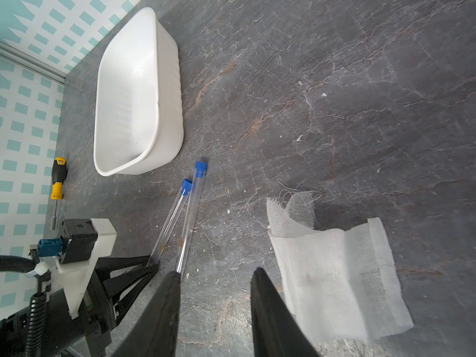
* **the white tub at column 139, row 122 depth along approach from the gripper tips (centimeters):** 33
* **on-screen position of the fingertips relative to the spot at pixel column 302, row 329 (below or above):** above
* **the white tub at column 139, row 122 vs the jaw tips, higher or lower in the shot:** higher
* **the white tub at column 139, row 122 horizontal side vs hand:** left
